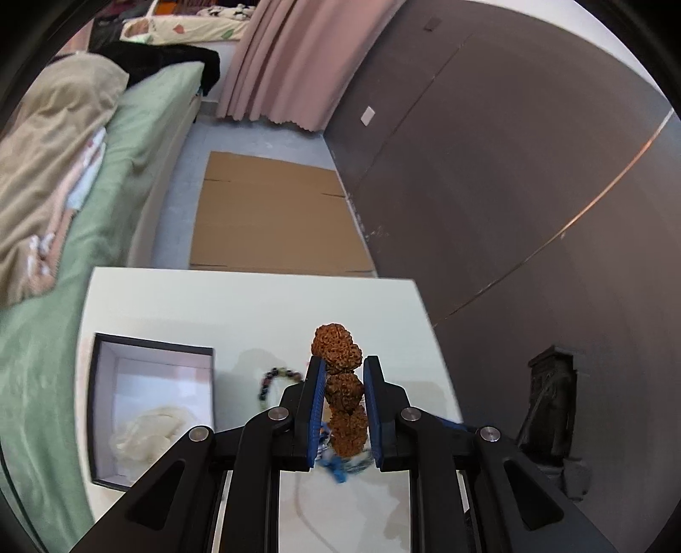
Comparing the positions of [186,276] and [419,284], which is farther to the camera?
[419,284]

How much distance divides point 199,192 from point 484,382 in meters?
1.168

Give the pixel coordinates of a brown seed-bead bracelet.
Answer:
(338,385)

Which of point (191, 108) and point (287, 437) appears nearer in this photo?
point (287, 437)

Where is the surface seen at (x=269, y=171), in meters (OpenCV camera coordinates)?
(-0.340, -0.581, 1.093)

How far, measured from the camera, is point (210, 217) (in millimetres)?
832

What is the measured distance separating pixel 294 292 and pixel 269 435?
0.240m

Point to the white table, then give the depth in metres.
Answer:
(238, 306), 0.260 metres

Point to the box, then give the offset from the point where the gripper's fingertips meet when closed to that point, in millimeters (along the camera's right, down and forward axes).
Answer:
(148, 405), offset (-170, 62, 38)

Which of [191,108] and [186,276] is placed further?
[191,108]

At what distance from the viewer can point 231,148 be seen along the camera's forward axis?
1076mm

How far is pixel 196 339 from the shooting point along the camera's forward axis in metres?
0.223

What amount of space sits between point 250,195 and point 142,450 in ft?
3.321

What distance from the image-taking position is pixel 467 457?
0.198 feet

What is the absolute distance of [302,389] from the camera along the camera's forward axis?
0.307 feet

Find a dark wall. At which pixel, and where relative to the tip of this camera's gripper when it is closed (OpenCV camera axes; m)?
[510,170], offset (0.441, -0.362, 0.392)

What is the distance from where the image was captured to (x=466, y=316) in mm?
672

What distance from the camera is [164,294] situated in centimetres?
22.6

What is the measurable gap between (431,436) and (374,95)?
1403mm

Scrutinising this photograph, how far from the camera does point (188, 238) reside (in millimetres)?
750

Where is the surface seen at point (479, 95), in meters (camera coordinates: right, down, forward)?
(0.426, -0.624, 0.554)
